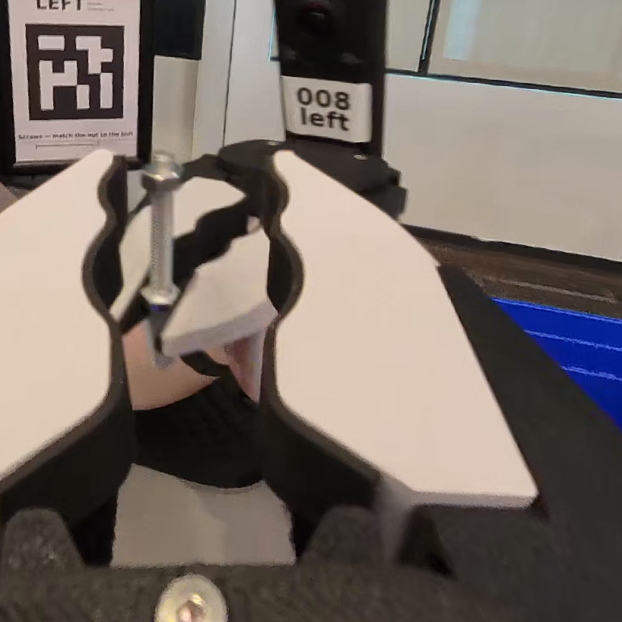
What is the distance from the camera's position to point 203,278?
0.168 metres

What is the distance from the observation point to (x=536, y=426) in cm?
8.0

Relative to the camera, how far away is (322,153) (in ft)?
0.857

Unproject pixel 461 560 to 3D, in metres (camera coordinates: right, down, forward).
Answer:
(0.013, 0.022, 0.067)

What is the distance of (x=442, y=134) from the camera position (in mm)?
2833

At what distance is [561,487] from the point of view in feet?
0.244

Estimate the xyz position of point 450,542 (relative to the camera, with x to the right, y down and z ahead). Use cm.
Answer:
(1.2, 2.1, 6.8)

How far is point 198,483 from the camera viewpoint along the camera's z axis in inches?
19.02

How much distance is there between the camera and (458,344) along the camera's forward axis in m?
0.088

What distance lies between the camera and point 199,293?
165 mm

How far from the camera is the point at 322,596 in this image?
58mm
